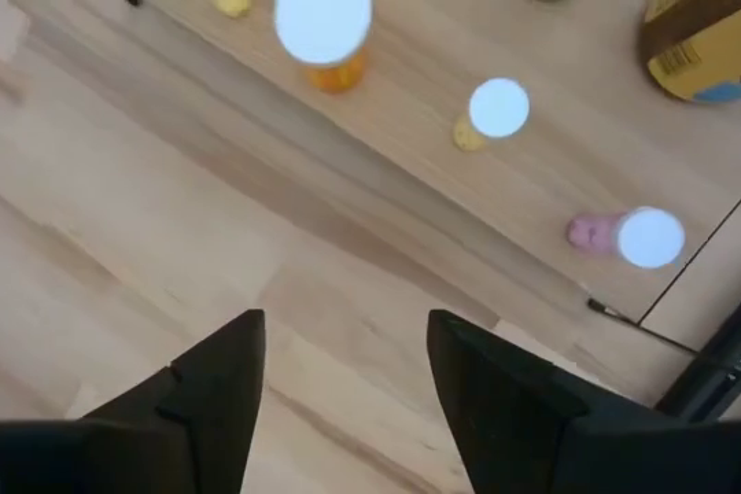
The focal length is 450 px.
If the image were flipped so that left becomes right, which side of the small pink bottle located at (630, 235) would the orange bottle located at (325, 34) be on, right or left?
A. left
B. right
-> B
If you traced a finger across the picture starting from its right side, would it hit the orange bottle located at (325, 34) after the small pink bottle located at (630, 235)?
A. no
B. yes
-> B
